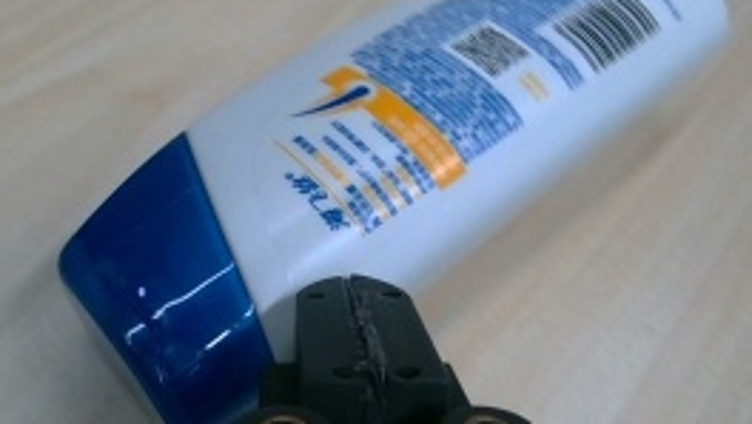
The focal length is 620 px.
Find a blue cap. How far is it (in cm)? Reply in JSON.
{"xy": [149, 268], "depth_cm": 10.9}
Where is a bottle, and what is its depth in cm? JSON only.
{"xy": [366, 163], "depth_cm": 11.7}
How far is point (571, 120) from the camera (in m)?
0.13
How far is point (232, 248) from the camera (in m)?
0.11
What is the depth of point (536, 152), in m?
0.13
